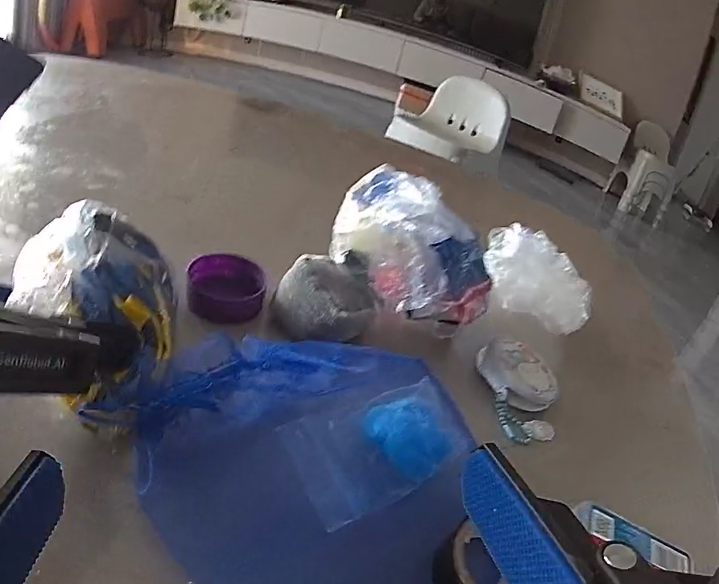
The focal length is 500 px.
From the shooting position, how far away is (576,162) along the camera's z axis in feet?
8.581

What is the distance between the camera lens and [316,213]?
1.302ft

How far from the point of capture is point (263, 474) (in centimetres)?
18.9

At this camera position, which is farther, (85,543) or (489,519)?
(85,543)

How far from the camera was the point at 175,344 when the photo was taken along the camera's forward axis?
234 mm

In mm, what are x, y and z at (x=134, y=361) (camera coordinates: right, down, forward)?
(-85, 26, 173)

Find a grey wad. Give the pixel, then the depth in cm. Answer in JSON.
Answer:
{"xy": [323, 298], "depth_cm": 25.1}

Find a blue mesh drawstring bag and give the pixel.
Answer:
[313, 515]

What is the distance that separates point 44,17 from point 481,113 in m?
2.328

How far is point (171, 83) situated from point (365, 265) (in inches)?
21.96

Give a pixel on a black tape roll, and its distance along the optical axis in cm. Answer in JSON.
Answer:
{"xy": [474, 576], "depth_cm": 17.1}

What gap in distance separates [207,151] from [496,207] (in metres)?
0.319

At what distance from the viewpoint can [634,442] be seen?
281mm

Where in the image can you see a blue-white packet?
[635, 536]

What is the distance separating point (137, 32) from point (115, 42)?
15.2 cm

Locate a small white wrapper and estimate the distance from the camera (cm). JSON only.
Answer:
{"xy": [518, 374], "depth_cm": 27.3}

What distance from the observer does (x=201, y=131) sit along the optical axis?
493 millimetres

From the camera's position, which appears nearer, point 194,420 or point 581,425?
point 194,420

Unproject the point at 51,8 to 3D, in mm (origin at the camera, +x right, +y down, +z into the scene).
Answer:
(-1595, -1633, 2016)

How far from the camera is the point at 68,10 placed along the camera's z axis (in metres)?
2.127

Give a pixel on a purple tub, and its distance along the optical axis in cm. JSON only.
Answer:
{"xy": [226, 287], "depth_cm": 27.6}

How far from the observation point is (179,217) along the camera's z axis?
334 mm

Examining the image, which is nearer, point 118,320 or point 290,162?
point 118,320
